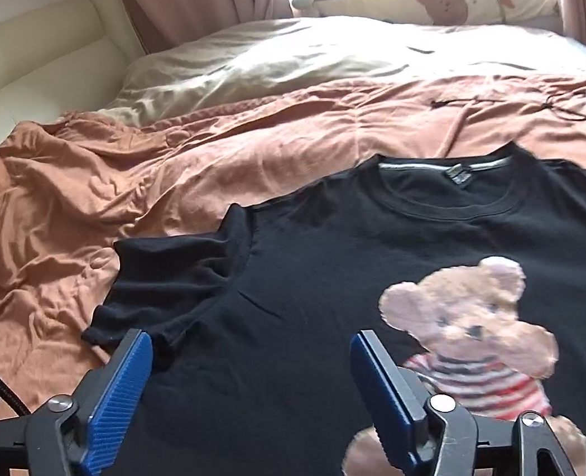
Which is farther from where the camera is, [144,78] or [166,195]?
[144,78]

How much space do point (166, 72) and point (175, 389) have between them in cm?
102.5

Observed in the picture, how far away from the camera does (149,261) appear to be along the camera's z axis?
0.423m

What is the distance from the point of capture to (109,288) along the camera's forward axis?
42.5 cm

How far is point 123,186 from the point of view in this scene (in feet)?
2.002

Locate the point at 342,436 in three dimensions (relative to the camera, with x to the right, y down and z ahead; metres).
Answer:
(0.038, 0.136, 0.212)

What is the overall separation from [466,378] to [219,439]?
0.190 m

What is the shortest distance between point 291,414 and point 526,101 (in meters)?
0.614

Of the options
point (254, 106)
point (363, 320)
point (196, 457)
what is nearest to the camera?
point (196, 457)

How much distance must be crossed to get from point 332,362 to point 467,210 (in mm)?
217

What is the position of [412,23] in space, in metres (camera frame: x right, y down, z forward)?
(0.486, -0.821, 1.105)

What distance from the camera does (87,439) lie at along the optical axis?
5.8 cm

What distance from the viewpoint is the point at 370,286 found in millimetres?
314

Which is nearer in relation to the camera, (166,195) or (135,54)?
(166,195)

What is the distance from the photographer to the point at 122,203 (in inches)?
21.94

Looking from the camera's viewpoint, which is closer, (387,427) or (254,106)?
(387,427)

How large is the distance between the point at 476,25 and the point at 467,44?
0.371 m

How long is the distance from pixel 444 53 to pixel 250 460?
0.981 m

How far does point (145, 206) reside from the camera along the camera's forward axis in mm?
536

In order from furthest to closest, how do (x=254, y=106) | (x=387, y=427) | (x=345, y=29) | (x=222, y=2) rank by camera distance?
(x=222, y=2) > (x=345, y=29) > (x=254, y=106) > (x=387, y=427)

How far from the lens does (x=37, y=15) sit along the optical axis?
87.1cm

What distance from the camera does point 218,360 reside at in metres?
0.290

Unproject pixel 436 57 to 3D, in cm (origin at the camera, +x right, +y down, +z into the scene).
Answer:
(38.4, -46.5, 76.6)
